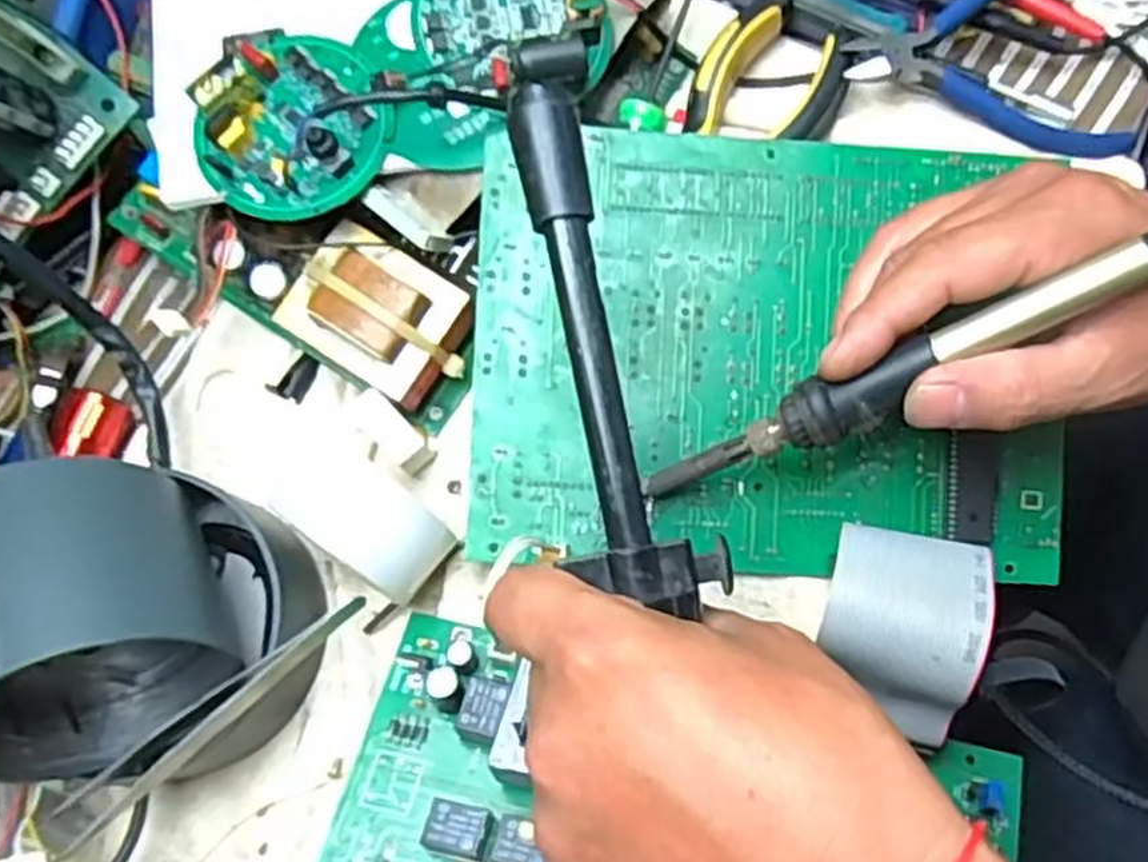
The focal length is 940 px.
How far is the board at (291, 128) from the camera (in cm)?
33.7
